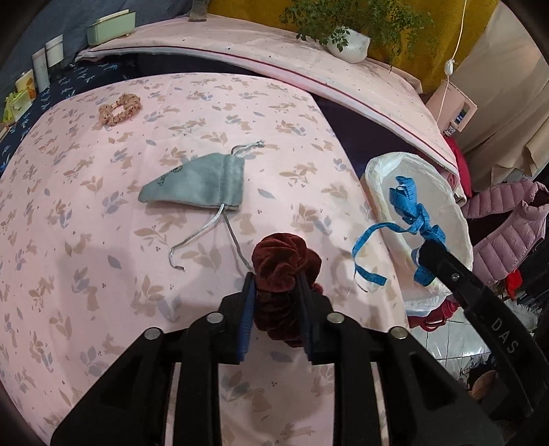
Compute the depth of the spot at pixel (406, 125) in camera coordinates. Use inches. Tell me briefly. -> I'd estimate 14.9 in.
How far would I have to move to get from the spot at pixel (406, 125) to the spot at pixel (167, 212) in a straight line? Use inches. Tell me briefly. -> About 19.6 in, straight-line.
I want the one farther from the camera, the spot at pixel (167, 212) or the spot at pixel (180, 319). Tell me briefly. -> The spot at pixel (167, 212), it's more distant.
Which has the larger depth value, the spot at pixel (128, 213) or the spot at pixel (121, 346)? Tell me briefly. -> Looks like the spot at pixel (128, 213).
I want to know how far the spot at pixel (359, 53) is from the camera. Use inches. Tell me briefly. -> I'd estimate 21.3 in.
